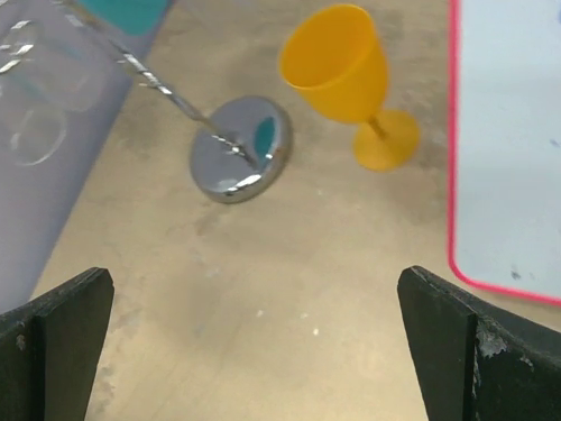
Prompt: Quick one: depth of pixel [374, 211]? Use cm. Answer in JSON.
Response: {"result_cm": 51.9}

Prompt: What's the depth to pixel [47, 163]? Use cm. Answer in JSON.
Response: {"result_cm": 76.6}

Prompt: Estimate depth: pixel [115, 192]. Use cm. Answer in JSON.
Response: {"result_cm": 73.8}

Prompt: Check whether the distance from the camera to pixel [419, 20] is below 100 cm. Answer in JSON.
Response: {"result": true}

Prompt: Pixel [543, 126] is how far from the camera? Use cm. Answer in JSON.
Response: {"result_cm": 33.1}

Prompt: What is the direct line distance between pixel [543, 126] and pixel [47, 163]? Use cm. Answer in JSON.
Response: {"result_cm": 70.0}

Prompt: From where this photo was taken, how far away is pixel [398, 360]? Use cm. Answer in JSON.
Response: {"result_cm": 45.0}

Prompt: Looking at this photo, what's the depth of pixel [120, 183]? Use cm. Answer in JSON.
Response: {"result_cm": 73.9}

